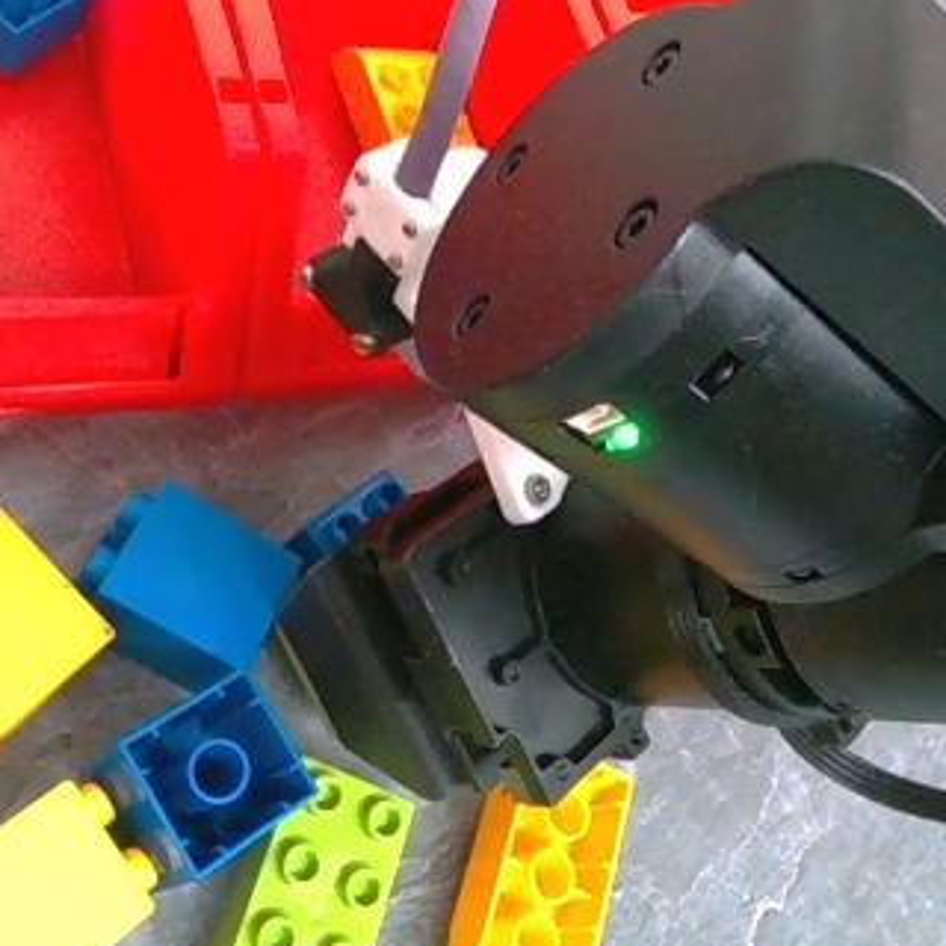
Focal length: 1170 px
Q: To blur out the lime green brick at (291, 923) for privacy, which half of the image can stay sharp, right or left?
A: right
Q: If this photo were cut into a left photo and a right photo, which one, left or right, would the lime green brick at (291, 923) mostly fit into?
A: left
